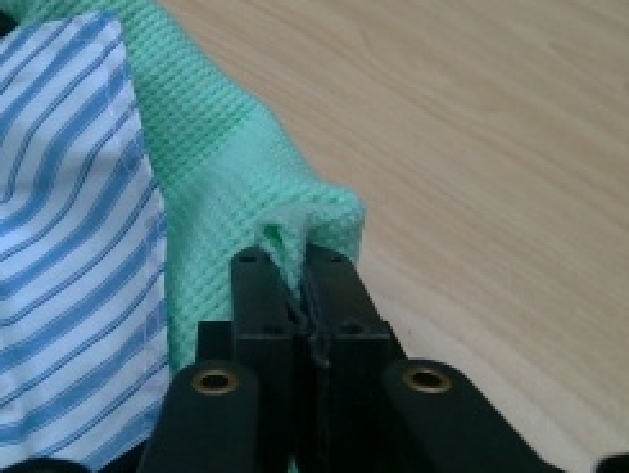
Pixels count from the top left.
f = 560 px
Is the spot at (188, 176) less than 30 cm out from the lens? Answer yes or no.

Yes.

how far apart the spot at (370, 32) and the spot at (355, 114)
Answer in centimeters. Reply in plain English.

The spot at (370, 32) and the spot at (355, 114) are 6.0 cm apart.

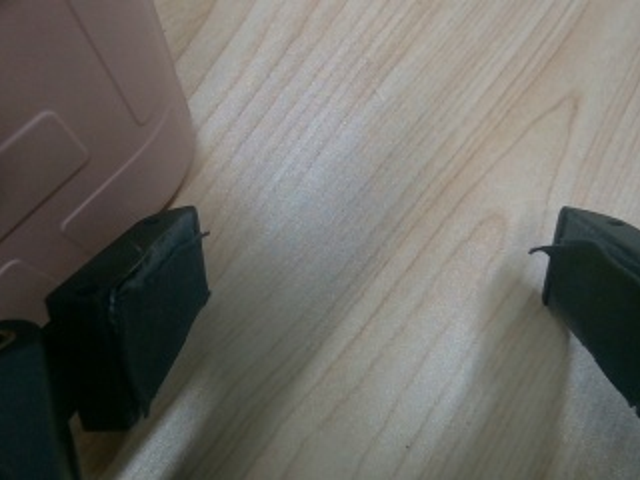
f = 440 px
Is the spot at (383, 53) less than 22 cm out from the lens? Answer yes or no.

Yes.

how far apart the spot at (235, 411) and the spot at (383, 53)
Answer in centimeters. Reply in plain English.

The spot at (235, 411) and the spot at (383, 53) are 10.9 cm apart.

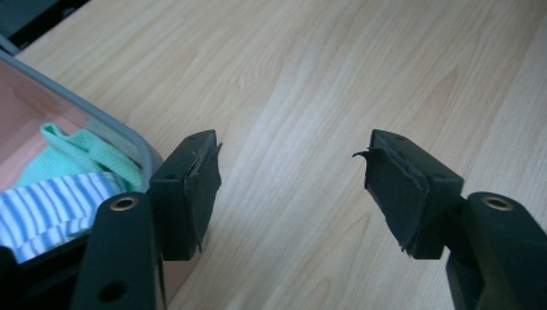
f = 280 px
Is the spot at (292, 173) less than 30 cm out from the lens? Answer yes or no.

Yes.

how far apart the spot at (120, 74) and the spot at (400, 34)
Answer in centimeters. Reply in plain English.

The spot at (120, 74) and the spot at (400, 34) are 29.3 cm apart.

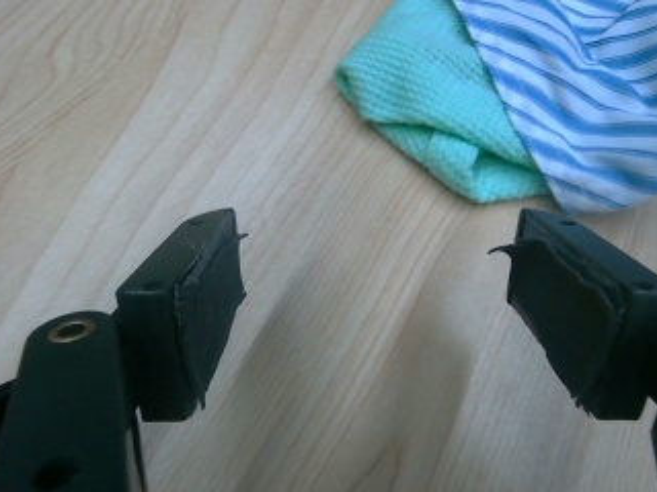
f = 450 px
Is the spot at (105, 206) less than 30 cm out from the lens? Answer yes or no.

Yes.

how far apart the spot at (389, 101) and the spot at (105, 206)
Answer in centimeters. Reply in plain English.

The spot at (389, 101) and the spot at (105, 206) are 9.2 cm apart.

